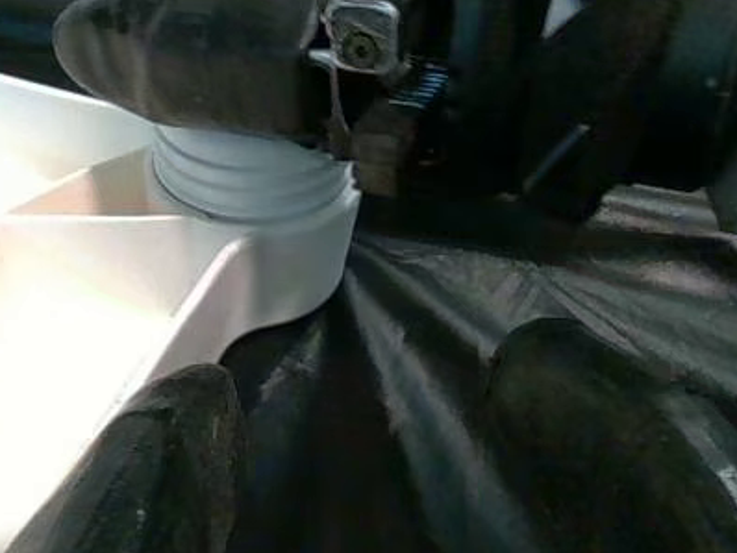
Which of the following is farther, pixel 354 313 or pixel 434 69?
pixel 354 313

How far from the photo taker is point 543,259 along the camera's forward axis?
22.2cm

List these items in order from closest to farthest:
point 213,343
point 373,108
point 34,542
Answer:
point 34,542 → point 373,108 → point 213,343

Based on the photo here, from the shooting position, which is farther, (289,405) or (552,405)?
(289,405)

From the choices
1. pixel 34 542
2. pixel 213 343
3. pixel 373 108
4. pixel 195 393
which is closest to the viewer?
pixel 34 542

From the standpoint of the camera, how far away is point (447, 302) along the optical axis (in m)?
0.205

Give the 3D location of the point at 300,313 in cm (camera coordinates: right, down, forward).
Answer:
(-1.7, 0.9, 18.6)

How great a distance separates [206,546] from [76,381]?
3.98 inches

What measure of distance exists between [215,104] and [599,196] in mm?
65

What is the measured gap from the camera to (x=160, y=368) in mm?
132

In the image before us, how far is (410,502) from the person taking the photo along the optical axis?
6.25 inches

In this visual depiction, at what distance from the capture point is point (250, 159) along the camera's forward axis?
0.499ft

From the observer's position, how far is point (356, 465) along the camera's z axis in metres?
0.164

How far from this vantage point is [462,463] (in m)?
0.167

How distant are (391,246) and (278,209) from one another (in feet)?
0.204

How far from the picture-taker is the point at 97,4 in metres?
0.135

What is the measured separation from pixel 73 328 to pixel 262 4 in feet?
0.296

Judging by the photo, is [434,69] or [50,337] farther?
[50,337]

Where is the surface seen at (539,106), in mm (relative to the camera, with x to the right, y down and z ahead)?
(25, -25, 112)

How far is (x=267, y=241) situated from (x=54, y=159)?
0.065 m

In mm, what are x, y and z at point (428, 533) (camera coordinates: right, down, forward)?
(12, 52, 153)

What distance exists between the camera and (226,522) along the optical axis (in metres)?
0.085

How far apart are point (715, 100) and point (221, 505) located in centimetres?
8.6
